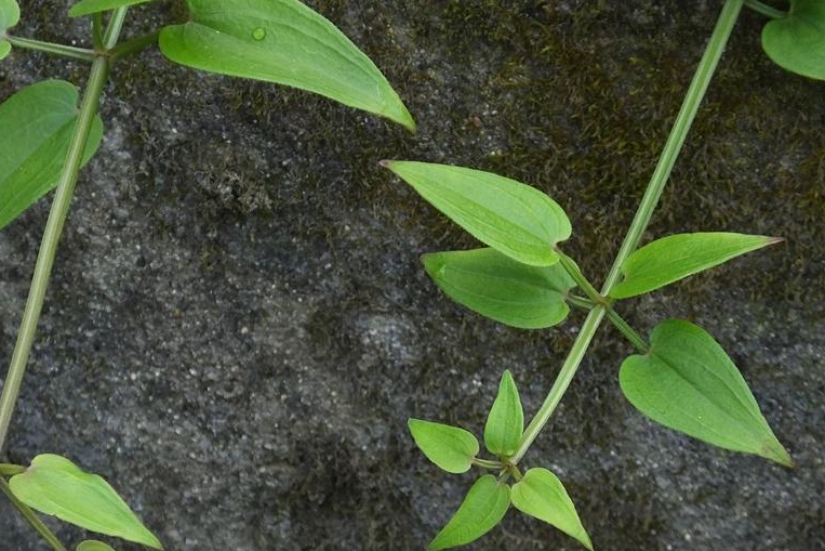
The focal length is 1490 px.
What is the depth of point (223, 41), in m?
0.242
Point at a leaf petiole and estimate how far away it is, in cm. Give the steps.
Location: (53, 49)
Endpoints: (5, 38), (96, 56)
Size in the image = sqrt((96 - 5)**2 + (56 - 38)**2) = 93 px
True size ~ 1.6 cm
Distance from the camera = focal length * true size / size in the image = 1490 * 1.6 / 93 = 25.6 cm
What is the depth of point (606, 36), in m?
0.309
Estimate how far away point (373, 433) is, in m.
0.325
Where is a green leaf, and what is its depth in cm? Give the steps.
Location: (278, 49)
Endpoints: (163, 28), (415, 126)
Size in the image = sqrt((415 - 163)**2 + (126 - 28)**2) = 270 px
True size ~ 4.3 cm
Distance from the camera = focal length * true size / size in the image = 1490 * 4.3 / 270 = 23.7 cm
